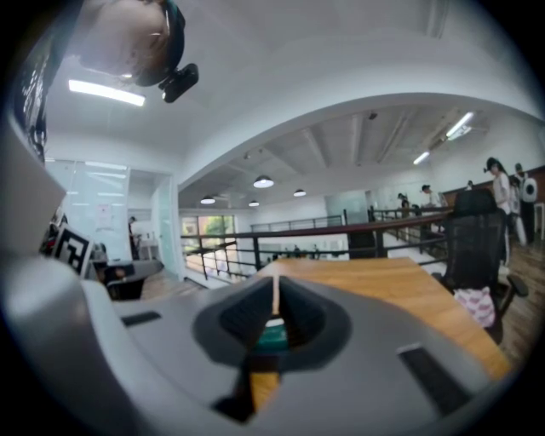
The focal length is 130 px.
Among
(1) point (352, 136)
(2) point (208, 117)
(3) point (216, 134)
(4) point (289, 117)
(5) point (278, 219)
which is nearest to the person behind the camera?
(4) point (289, 117)

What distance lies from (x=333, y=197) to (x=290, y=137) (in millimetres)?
4481

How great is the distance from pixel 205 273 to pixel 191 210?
4334mm

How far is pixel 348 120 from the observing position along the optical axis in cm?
300.7

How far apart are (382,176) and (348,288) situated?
7318mm

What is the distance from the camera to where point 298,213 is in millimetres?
7384

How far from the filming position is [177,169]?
249.2cm

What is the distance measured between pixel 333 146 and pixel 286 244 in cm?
547.3

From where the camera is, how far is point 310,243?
6.61 meters

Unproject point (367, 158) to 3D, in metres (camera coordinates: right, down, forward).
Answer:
(4.458, -2.723, 5.145)

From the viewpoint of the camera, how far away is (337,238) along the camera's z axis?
584.1 centimetres

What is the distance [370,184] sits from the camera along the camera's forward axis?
18.317 feet

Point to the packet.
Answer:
(274, 334)

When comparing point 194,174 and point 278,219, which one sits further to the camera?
point 278,219

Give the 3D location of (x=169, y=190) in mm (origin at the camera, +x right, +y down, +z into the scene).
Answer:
(-2355, -549, 2360)

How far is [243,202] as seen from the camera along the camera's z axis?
7.74 m

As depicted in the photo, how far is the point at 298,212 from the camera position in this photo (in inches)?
290.70

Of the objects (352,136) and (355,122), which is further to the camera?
(352,136)
